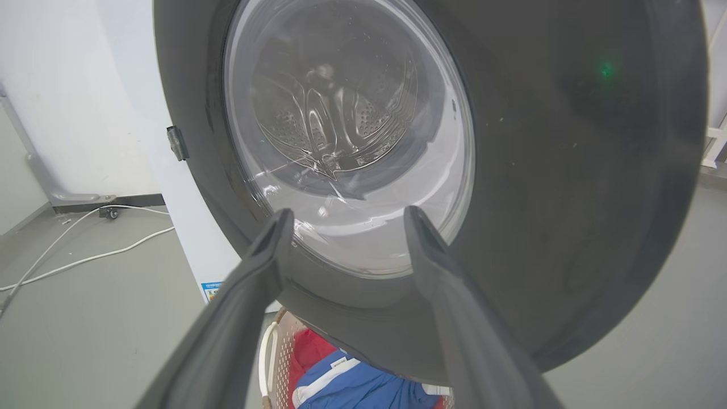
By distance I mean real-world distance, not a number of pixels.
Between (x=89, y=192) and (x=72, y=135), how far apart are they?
0.221 meters

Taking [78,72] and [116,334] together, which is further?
[78,72]

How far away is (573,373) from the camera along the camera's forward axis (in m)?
0.545

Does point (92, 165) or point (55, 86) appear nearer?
point (55, 86)

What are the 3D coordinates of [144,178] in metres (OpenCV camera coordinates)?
(-0.804, -0.068, 1.015)

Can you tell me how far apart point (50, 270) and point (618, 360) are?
1.498m

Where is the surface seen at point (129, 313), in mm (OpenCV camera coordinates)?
(-570, 289, 662)

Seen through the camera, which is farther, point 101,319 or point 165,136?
point 101,319

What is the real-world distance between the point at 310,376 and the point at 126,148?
3.317 ft

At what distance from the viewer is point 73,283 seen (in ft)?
2.430

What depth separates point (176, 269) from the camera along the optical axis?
79.3 cm

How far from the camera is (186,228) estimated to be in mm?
486

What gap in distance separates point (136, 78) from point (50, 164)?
38.24 inches

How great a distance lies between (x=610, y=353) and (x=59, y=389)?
1.145 metres

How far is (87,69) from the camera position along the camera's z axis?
0.805 m

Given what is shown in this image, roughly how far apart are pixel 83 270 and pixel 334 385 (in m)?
0.857

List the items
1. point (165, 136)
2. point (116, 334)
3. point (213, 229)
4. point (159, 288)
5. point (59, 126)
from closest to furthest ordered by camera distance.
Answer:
1. point (165, 136)
2. point (213, 229)
3. point (116, 334)
4. point (159, 288)
5. point (59, 126)

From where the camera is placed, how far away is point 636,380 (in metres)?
0.524

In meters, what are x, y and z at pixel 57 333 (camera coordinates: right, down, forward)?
(-0.713, 0.322, 0.608)

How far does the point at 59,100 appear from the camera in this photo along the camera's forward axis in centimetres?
83.1

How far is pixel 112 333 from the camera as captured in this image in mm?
614

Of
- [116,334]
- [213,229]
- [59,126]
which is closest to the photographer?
[213,229]

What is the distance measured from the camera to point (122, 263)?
81.1 cm
